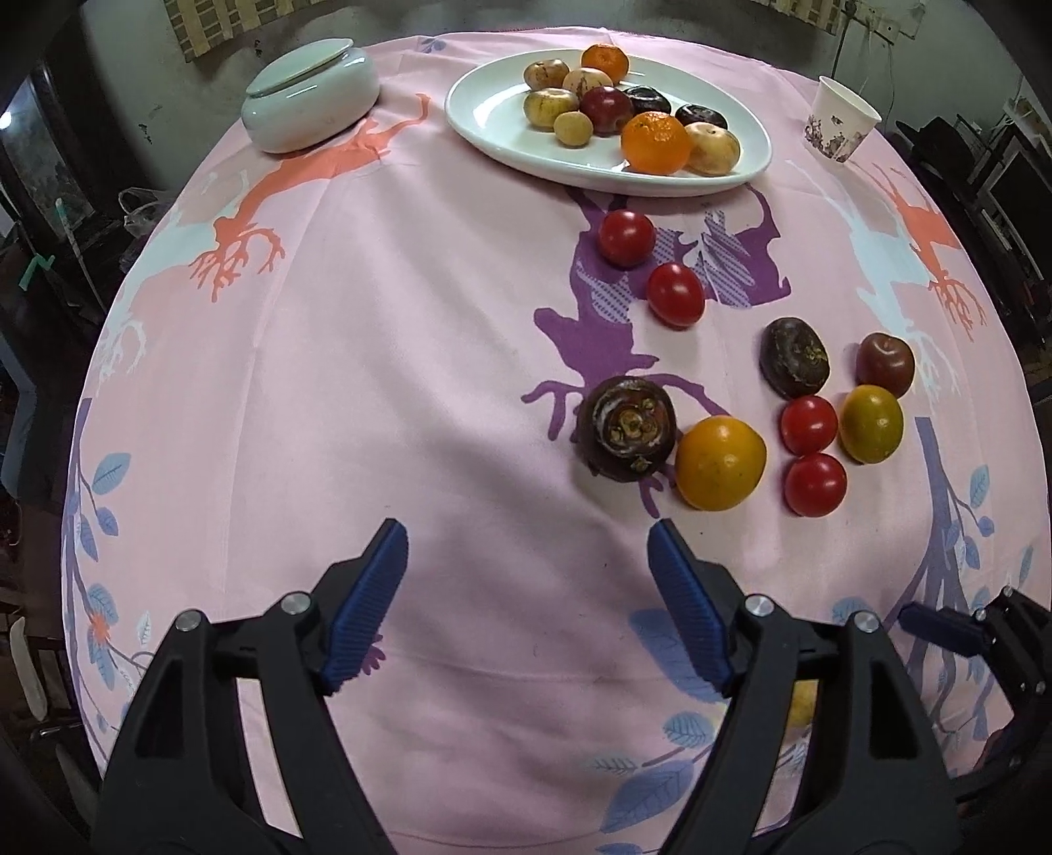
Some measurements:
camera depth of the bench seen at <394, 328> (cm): 19.3
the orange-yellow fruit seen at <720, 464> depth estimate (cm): 13.8
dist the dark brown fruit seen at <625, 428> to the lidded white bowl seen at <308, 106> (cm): 35.4
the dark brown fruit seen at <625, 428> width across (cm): 4.1
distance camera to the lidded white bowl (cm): 22.7
